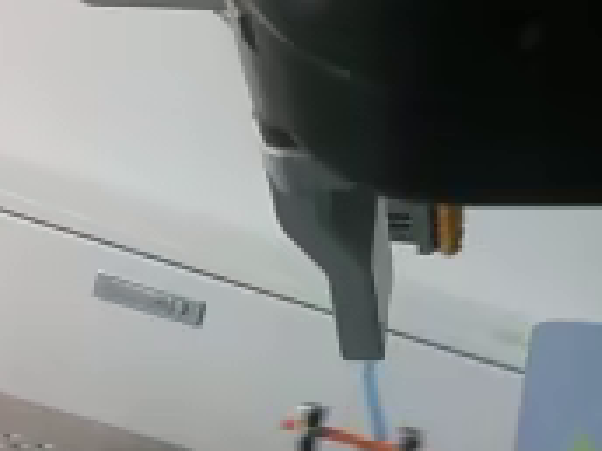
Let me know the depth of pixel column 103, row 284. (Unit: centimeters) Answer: Depth: 115.1 centimeters.
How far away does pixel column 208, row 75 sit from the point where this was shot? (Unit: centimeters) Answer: It's 132.4 centimeters away.
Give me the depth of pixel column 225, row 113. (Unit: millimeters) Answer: Approximately 1323 millimeters.
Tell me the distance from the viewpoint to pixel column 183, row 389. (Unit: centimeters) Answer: Estimated at 113.5 centimeters.
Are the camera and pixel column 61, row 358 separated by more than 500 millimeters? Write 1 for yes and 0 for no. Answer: 1
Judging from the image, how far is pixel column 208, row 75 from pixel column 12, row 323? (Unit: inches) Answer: It's about 14.6 inches.
